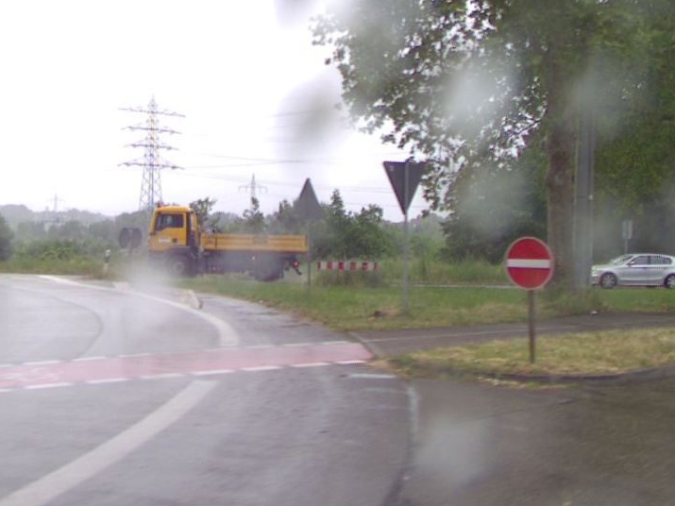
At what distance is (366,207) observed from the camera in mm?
51509

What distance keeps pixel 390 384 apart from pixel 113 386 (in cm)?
294

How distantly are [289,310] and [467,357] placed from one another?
957 centimetres

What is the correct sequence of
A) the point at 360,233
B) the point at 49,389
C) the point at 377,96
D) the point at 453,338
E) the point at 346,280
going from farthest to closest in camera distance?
the point at 360,233 > the point at 346,280 > the point at 377,96 > the point at 453,338 > the point at 49,389

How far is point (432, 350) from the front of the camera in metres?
12.9

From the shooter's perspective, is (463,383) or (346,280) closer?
(463,383)

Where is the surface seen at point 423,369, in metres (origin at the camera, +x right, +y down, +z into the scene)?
(0.95, 1.31, 11.32)

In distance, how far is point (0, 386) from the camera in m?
9.97

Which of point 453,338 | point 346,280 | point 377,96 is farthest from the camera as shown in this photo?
point 346,280

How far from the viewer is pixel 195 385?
10.0 meters

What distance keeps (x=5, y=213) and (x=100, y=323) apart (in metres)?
32.5

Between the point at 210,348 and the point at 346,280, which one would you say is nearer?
the point at 210,348

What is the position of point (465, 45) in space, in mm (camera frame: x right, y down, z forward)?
(2347, -3792, 18626)

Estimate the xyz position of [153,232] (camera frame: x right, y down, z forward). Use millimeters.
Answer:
(-7723, -808, 38717)

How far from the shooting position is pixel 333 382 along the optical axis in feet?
33.9

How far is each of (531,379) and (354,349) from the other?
325 cm

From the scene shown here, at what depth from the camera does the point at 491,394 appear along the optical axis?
32.2 feet

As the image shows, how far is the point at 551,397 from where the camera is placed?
971 cm

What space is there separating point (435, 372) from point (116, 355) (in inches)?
171

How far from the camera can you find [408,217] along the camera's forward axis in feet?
63.2

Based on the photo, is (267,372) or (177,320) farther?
(177,320)

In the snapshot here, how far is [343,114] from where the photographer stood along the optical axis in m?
20.9

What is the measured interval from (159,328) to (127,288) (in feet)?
35.4
